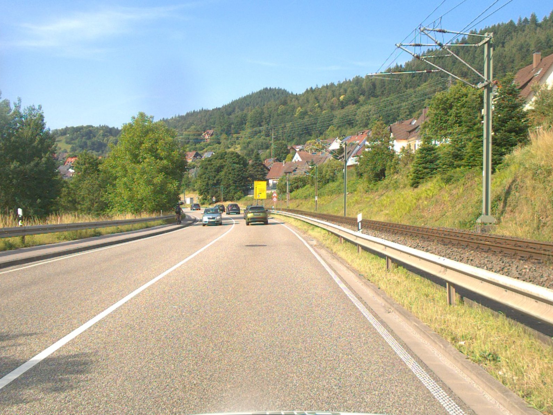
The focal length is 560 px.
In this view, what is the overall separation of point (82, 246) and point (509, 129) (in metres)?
25.9

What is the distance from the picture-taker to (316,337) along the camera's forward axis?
6.41 meters

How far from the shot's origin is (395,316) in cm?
786

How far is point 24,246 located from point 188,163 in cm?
4681

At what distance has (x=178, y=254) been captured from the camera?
17486mm

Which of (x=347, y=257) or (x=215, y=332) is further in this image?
(x=347, y=257)

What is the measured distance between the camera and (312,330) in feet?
22.4

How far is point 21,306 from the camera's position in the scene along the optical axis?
8.16 m

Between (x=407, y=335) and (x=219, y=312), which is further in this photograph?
(x=219, y=312)

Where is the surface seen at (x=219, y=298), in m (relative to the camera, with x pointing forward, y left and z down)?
(9.11, 0.93, 1.41)

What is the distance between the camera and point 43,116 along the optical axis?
170ft

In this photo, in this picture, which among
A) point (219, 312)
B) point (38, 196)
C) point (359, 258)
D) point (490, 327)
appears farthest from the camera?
point (38, 196)

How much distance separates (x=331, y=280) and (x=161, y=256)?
710 cm

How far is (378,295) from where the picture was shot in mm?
9694

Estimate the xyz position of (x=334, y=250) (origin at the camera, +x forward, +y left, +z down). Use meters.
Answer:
(17.60, -1.81, 1.30)

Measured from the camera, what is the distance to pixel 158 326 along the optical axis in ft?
22.7

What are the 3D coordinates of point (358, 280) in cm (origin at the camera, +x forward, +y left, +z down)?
(1161, -171, 144)

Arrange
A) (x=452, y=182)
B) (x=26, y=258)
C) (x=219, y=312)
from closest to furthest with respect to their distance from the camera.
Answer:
1. (x=219, y=312)
2. (x=26, y=258)
3. (x=452, y=182)

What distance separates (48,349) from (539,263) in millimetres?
7424

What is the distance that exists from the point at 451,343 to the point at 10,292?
7.32 metres

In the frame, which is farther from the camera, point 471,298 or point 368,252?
point 368,252

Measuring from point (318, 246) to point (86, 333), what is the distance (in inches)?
574

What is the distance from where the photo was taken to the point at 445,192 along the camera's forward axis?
4105 centimetres
